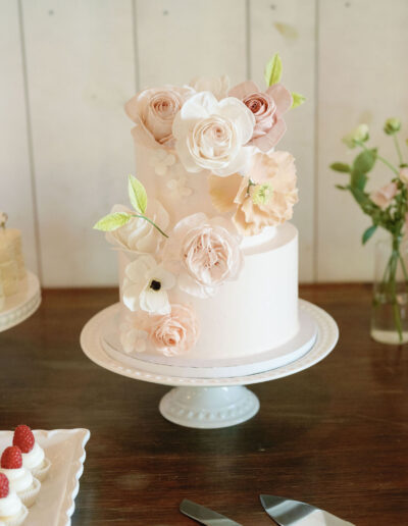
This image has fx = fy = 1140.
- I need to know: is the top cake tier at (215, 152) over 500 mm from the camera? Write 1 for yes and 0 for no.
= 1
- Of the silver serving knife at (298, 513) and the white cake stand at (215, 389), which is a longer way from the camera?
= white cake stand
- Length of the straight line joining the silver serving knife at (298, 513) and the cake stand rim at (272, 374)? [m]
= 0.164
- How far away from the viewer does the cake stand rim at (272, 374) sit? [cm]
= 124.3
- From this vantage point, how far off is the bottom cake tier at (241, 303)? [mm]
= 1258
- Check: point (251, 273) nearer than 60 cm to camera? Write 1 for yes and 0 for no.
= 0
